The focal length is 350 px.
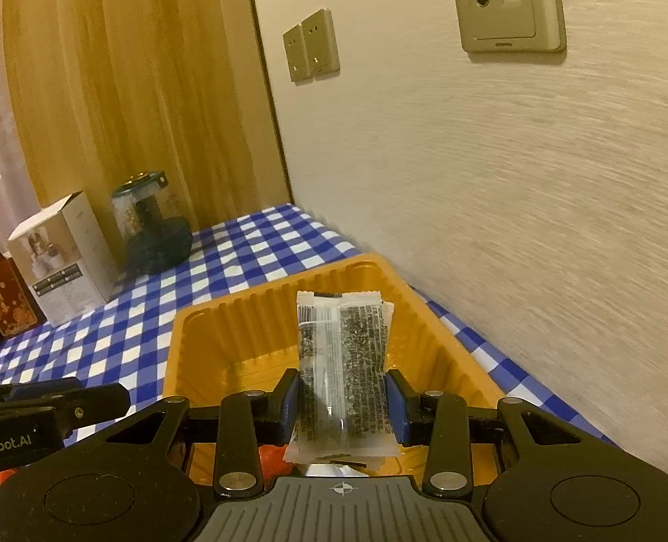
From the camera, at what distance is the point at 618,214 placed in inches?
6.23

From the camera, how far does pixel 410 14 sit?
0.809ft

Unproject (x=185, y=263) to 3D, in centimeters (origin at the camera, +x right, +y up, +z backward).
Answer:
(-26.1, 1.6, -59.6)

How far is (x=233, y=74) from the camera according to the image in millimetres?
606

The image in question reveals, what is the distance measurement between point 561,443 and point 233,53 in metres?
0.74

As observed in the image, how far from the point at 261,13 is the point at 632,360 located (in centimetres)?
74.4

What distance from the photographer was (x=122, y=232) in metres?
0.54

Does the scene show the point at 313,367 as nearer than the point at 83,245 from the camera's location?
Yes

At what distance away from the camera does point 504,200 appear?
0.25 m

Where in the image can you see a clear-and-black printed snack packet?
(340, 368)

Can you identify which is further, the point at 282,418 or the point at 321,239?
the point at 321,239

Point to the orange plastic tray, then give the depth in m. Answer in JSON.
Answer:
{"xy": [184, 344], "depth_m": 0.296}

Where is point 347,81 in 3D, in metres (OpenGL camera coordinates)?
(0.015, 0.227, -0.387)

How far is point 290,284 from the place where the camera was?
346mm

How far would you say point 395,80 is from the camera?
308 millimetres

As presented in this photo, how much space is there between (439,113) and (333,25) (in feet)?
0.68

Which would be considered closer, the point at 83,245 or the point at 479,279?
the point at 479,279

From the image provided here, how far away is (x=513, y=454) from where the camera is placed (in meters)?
0.06

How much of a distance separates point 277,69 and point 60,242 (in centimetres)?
48.0
